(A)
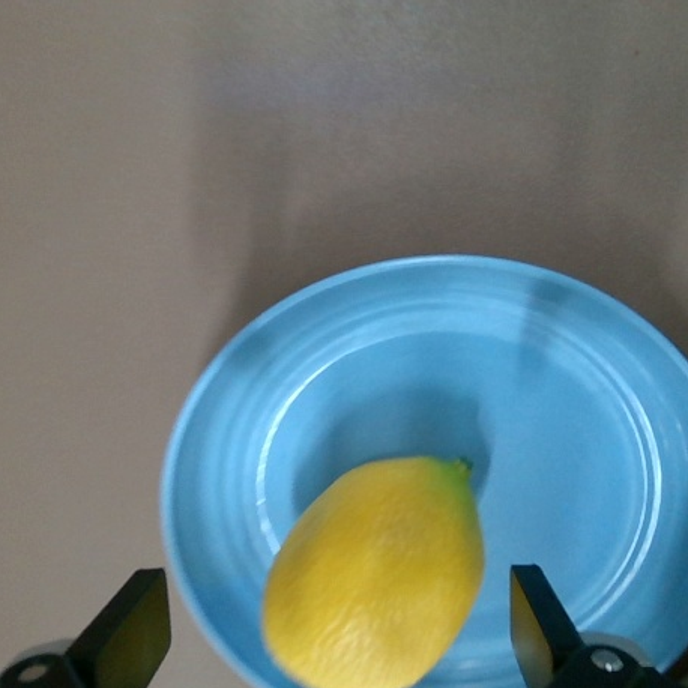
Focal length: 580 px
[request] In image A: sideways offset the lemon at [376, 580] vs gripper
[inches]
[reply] right by 0.4 inches
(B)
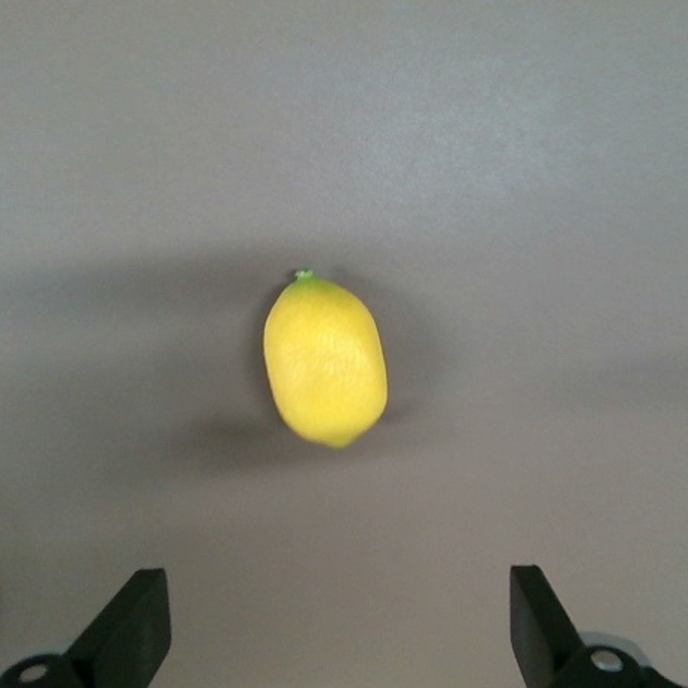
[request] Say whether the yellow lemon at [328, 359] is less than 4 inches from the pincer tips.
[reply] no
